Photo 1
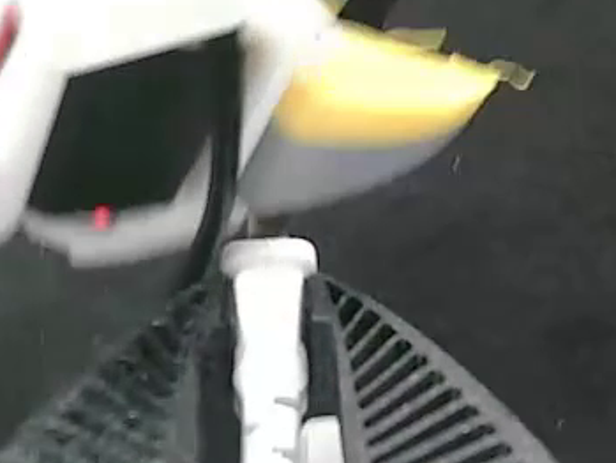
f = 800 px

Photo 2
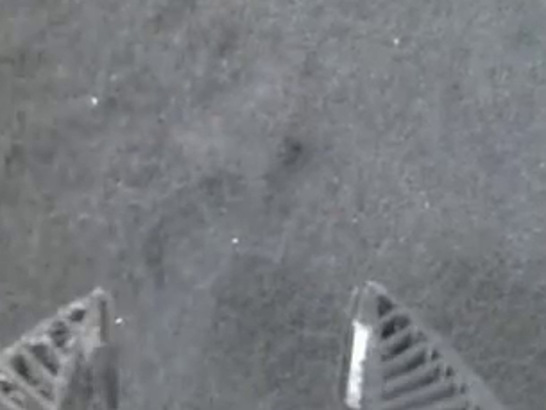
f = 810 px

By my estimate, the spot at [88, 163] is 0.152 m from the camera.
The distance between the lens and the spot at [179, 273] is 0.151 m.
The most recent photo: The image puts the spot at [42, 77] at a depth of 0.153 m.
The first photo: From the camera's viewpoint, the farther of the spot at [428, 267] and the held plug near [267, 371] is the spot at [428, 267].
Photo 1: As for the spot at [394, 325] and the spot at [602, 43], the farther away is the spot at [602, 43].
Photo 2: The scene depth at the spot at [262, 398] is 0.149 m.
